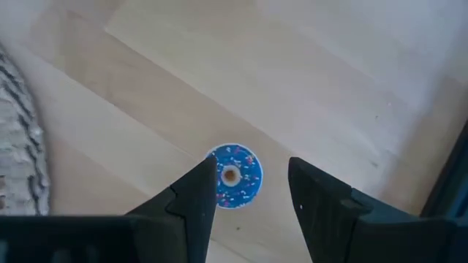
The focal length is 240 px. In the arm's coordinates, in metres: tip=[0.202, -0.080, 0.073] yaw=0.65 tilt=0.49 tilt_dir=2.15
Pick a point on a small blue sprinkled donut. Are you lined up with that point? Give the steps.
Small blue sprinkled donut: pixel (234, 175)
Going straight down, the gripper lands at: (244, 166)
Error right in the picture ≈ -0.007 m
Error up in the picture ≈ -0.006 m
Picture right, in the arm's axes = (cos(yaw), sin(yaw)) = (cos(0.65), sin(0.65)) = (0.796, 0.605)
Picture up, in the arm's axes = (-sin(yaw), cos(yaw)) = (-0.605, 0.796)
Move = error right · picture right + error up · picture up = -0.007 · (0.796, 0.605) + (-0.006) · (-0.605, 0.796) = (-0.002, -0.009) m
New position = tip + move = (0.202, -0.080) + (-0.002, -0.009) = (0.200, -0.089) m
Length of the move = √((-0.002)² + (-0.009)²) = 0.009 m
Lined up (within 0.02 m)? 0.009 < 0.02, so yes
